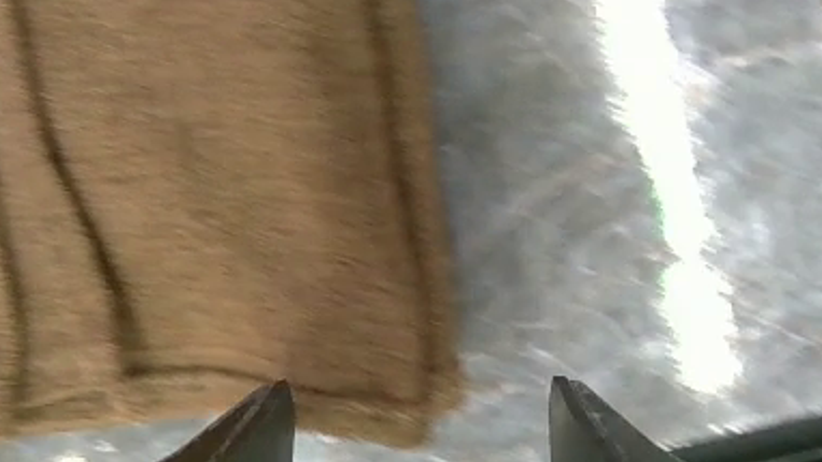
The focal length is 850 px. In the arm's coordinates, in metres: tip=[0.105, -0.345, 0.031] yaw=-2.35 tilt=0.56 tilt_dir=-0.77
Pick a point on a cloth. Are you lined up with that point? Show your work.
Cloth: at (82, 142)
Going straight down, the gripper lands at: (419, 371)
Offset right in the picture ≈ -0.060 m
Offset up in the picture ≈ 0.045 m
Picture right, in the arm's axes = (cos(yaw), sin(yaw)) = (cos(-2.35), sin(-2.35)) = (-0.703, -0.711)
Picture up, in the arm's axes = (-sin(yaw), cos(yaw)) = (0.711, -0.703)
Move = offset right × picture right + offset up × picture up = -0.060 × (-0.703, -0.711) + 0.045 × (0.711, -0.703) = (0.074, 0.011) m
New position = tip + move = (0.105, -0.345) + (0.074, 0.011) = (0.179, -0.334) m
Distance to move = √(0.074² + 0.011²) = 0.075 m
Lined up (within 0.02 m)? 0.075 ≥ 0.02, so no
